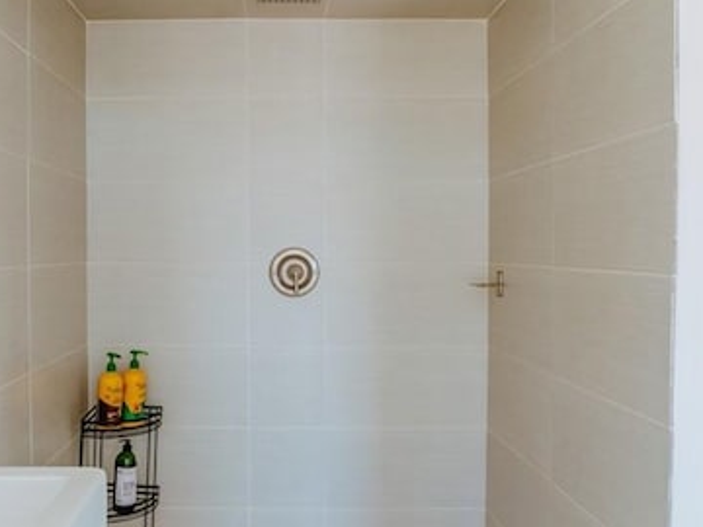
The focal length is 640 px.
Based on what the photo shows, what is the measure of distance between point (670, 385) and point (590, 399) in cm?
30

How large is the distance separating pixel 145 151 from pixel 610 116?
4.73 ft

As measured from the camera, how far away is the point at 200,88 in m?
2.15

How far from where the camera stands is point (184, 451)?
2.21 metres

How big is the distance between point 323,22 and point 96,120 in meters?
0.86

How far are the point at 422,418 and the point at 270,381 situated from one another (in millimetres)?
537

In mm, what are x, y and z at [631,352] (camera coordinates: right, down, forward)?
(549, 174, 1400)

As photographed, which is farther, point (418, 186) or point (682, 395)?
point (418, 186)

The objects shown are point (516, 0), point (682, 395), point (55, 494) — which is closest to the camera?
point (55, 494)

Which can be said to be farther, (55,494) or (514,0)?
(514,0)

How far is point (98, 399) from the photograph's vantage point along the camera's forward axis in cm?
211

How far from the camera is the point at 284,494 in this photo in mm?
2261

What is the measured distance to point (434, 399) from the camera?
7.56 ft

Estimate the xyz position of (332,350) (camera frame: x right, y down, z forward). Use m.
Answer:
(-0.07, 0.30, 2.25)

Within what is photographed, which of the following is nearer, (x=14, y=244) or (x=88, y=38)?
(x=14, y=244)

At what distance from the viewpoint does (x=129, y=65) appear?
6.97 feet

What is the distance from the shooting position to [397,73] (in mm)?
2237

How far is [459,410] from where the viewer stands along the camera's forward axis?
2317 millimetres

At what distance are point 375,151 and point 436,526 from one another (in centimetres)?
131

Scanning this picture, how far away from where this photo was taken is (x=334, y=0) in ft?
6.64

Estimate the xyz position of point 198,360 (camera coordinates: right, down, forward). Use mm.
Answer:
(-537, 333, 2194)

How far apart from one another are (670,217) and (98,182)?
1.70 meters

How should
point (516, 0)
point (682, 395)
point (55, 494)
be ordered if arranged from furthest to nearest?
1. point (516, 0)
2. point (682, 395)
3. point (55, 494)
